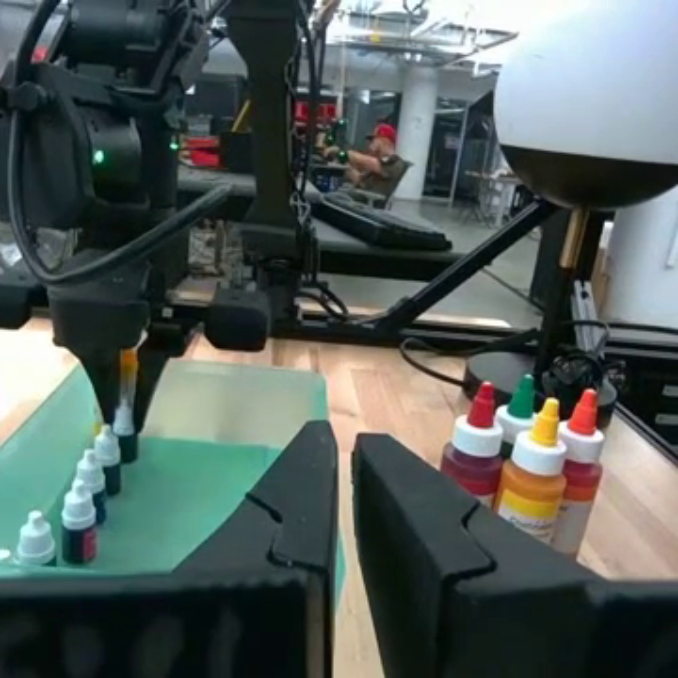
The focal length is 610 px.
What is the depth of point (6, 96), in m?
0.283
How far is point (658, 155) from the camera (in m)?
0.606
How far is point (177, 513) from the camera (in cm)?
44.4
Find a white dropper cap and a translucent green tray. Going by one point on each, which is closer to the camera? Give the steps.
White dropper cap: at (36, 545), depth ≈ 32.5 cm
Translucent green tray: at (228, 413), depth ≈ 54.7 cm
Comparison: 32.5 < 54.7
Closer to the camera: white dropper cap
